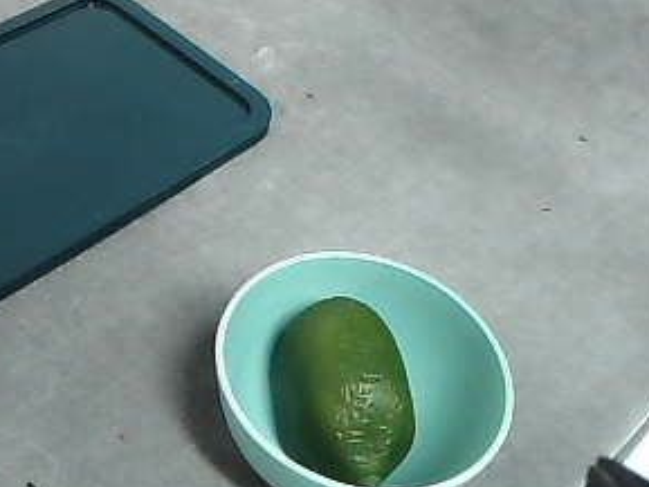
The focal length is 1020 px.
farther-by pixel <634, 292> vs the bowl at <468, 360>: 10.9 centimeters.
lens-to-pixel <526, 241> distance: 56.6 centimeters.
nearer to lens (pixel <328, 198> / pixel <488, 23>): Pixel <328, 198>.
